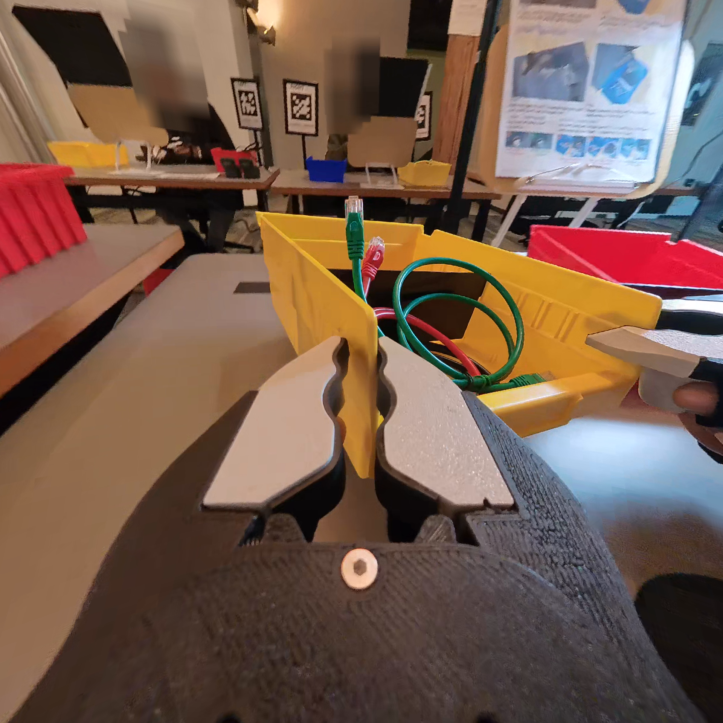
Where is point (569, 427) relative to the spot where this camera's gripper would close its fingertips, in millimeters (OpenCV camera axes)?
(194, 71, 138)

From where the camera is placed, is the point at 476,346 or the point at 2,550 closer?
the point at 2,550

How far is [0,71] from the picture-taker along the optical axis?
314.9cm

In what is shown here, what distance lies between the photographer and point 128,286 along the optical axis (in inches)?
16.37

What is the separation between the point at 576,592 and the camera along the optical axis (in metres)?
0.05

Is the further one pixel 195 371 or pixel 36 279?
pixel 36 279

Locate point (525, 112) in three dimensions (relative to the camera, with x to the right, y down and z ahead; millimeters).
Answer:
(261, -397, 482)

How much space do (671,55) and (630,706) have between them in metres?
0.83

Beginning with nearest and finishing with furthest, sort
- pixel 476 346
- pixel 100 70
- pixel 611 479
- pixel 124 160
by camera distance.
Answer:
1. pixel 611 479
2. pixel 476 346
3. pixel 100 70
4. pixel 124 160

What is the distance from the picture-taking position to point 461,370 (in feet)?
0.92

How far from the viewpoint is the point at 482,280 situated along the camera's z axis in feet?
0.99

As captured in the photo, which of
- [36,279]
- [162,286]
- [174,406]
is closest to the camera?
[174,406]

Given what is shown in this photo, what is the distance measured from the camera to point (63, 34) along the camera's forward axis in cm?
115.8

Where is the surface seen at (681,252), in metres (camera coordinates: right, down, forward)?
(0.495, -0.169, 0.469)

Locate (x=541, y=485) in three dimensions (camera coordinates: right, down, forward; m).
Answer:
(0.040, 0.028, 0.068)

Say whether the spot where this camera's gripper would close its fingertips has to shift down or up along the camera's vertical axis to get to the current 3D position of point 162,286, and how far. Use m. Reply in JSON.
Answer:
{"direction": "up", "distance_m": 0.113}

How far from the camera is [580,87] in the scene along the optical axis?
0.48 meters

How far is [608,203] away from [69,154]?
118.70 inches

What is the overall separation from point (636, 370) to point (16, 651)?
0.38 m

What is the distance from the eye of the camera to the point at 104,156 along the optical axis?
163.8cm

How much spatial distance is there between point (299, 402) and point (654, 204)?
8.436 feet

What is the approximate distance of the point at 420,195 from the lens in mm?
1558

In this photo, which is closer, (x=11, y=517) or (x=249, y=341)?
(x=11, y=517)

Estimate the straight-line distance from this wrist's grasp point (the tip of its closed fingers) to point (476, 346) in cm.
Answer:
21.6

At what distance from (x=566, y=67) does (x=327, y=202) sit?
4.424 ft

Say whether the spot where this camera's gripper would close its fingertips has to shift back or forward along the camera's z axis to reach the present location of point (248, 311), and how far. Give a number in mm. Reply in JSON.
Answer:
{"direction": "forward", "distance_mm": 292}

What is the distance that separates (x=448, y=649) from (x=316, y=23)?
6.85 m
